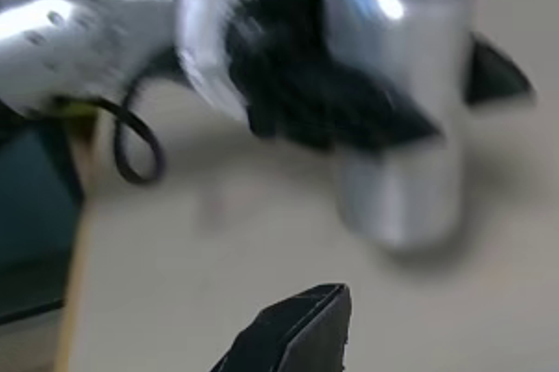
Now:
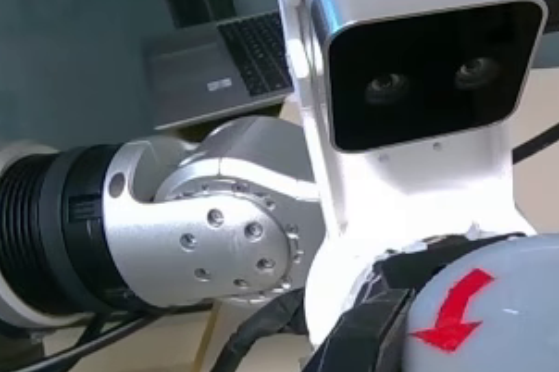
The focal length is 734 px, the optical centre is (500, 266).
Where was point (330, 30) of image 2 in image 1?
out of view
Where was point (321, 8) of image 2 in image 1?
out of view
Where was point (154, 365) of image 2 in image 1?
out of view
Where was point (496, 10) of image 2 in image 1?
out of view
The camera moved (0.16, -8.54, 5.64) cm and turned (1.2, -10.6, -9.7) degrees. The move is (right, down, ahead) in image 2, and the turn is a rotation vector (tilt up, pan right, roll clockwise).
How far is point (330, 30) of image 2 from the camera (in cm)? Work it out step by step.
Match in image 1: out of view, so can't triangulate
Depth ≈ 14.1 cm
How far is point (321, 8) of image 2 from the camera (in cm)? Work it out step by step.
Match in image 1: out of view, so can't triangulate
Depth ≈ 14.4 cm
